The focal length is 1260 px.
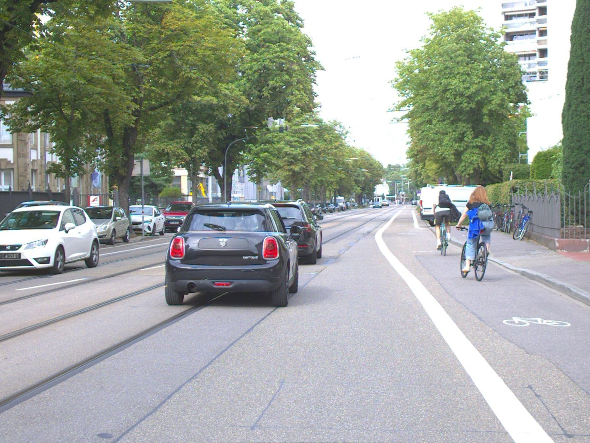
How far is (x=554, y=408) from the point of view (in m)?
9.37

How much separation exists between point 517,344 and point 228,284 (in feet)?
14.8

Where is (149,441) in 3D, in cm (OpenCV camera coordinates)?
(-92, 138, 798)

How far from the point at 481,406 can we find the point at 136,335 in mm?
5235

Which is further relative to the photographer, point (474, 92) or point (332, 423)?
point (474, 92)

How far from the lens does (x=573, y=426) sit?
28.8 ft

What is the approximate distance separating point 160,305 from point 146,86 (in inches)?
1450

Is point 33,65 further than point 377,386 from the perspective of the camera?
Yes

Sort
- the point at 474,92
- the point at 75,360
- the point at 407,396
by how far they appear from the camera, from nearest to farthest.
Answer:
the point at 407,396 → the point at 75,360 → the point at 474,92

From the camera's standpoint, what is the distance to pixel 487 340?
13698 millimetres

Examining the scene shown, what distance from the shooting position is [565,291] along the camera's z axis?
20.7 metres

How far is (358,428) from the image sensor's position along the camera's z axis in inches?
331

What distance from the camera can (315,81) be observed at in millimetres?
79858

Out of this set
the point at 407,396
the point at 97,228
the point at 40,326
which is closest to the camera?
the point at 407,396

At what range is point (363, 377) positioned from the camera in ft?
35.2

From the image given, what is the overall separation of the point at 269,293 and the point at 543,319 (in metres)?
3.57

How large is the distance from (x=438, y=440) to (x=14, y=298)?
12.0m

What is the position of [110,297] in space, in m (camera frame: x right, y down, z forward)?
(-2.78, 1.14, 19.03)

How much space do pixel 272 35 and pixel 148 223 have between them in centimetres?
2404

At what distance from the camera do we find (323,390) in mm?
10087

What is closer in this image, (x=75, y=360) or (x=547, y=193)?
(x=75, y=360)

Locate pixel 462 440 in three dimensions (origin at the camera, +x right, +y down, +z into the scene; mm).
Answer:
(1074, 1391, 8107)

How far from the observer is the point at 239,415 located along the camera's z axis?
8.89 m
